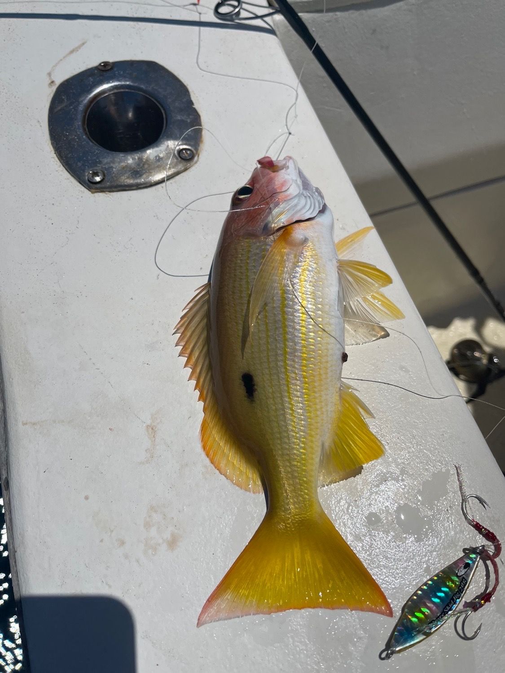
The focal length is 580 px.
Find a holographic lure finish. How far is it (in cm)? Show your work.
Position in the image: (433, 602)
Edges: (384, 657), (483, 547)
Size in pixels = sqrt((483 - 384)^2 + (657 - 547)^2) = 148 px
Real size ≈ 7.0 cm
Depth = focal length * real size / size in pixels = 580 * 7.0 / 148 = 27.4 cm
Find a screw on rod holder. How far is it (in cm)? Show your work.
Position in the image: (124, 125)
Edges: (48, 122), (200, 126)
Size in pixels = sqrt((200 - 48)^2 + (126 - 122)^2) = 152 px
Real size ≈ 10.5 cm
Depth = focal length * real size / size in pixels = 580 * 10.5 / 152 = 40.1 cm
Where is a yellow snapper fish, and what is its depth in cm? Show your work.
Position in the image: (286, 389)
Edges: (279, 160), (293, 608)
Size in pixels = sqrt((293 - 279)^2 + (608 - 160)^2) = 448 px
Real size ≈ 23.3 cm
Depth = focal length * real size / size in pixels = 580 * 23.3 / 448 = 30.2 cm
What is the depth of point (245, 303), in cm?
30.2
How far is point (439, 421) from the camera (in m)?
0.313
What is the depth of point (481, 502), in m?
0.295
